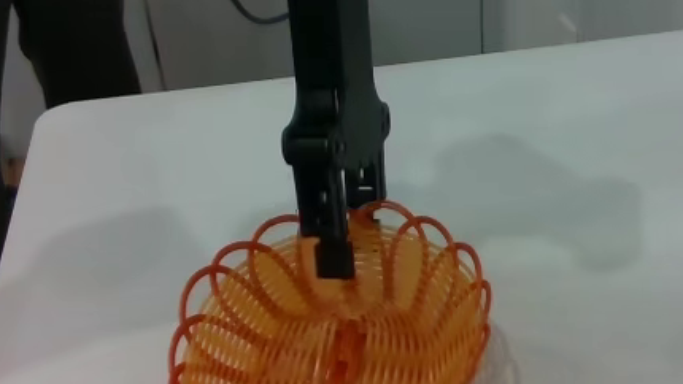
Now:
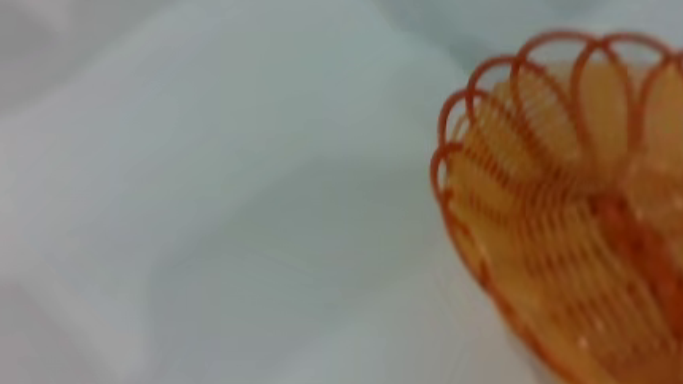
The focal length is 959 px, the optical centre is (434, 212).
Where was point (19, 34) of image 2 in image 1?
[112, 262]
